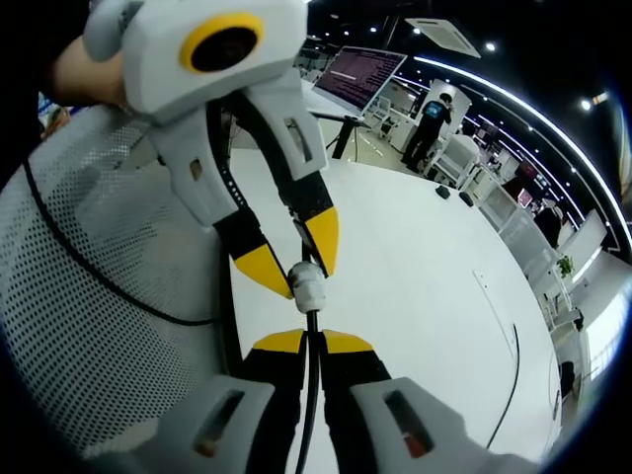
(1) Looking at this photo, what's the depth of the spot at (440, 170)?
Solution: about 231.4 cm
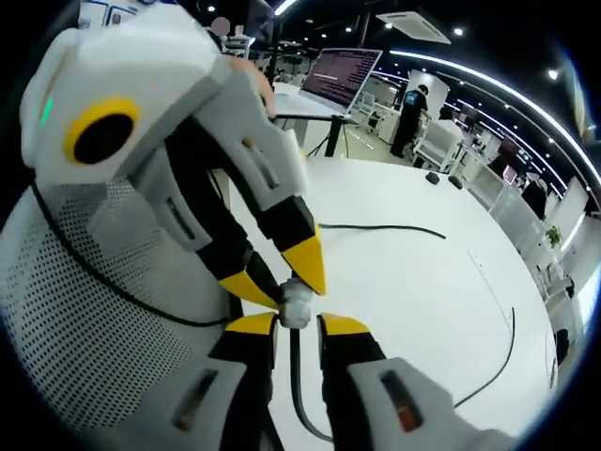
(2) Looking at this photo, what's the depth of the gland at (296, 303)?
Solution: about 11.0 cm
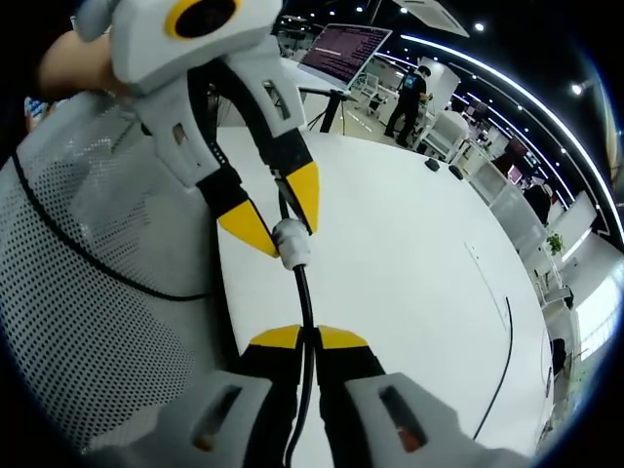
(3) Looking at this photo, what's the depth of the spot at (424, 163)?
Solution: about 73.2 cm
